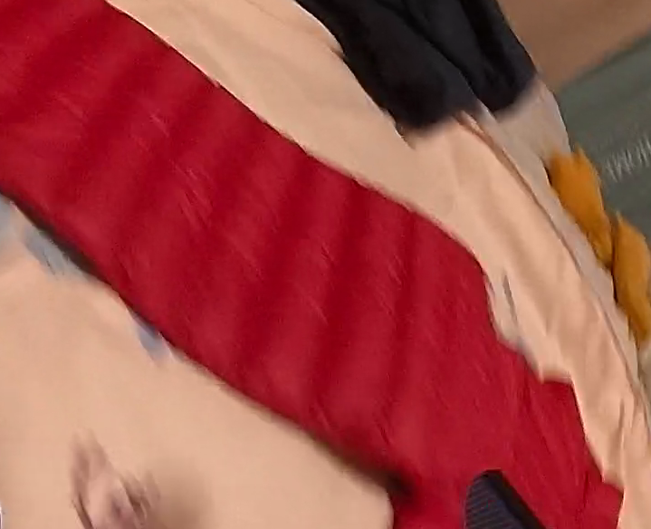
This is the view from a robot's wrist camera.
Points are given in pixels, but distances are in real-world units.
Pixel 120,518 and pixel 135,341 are 6.2 centimeters apart.
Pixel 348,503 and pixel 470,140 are 44.5 centimeters apart.
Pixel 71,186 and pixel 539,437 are 35.4 centimeters apart.
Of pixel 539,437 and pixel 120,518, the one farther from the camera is pixel 539,437.
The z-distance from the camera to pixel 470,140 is 57.6 centimeters.
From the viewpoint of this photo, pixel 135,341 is 18.4 centimeters away.
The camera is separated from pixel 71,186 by 17.5 centimeters.
